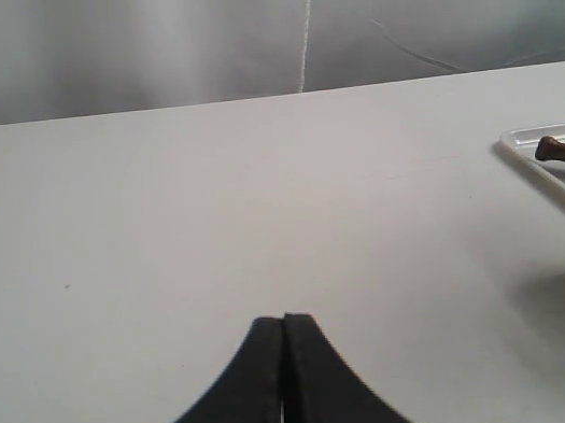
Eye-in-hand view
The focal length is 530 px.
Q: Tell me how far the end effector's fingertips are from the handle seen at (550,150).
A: 16.9 inches
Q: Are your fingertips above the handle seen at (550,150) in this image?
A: no
